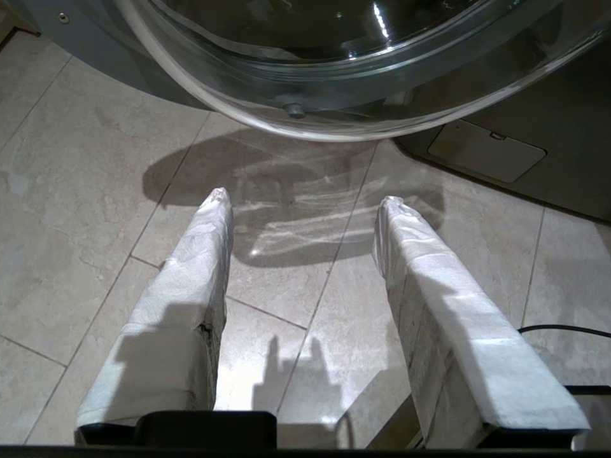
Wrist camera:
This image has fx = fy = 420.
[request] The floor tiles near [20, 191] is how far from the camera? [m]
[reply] Approximately 0.756 m.
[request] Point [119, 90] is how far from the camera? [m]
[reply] Approximately 0.854 m.
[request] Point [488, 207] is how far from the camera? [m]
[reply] Approximately 0.835 m.
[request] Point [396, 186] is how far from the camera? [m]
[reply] Approximately 0.834 m.
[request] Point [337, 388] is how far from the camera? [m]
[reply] Approximately 0.687 m.
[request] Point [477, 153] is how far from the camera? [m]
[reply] Approximately 0.768 m.
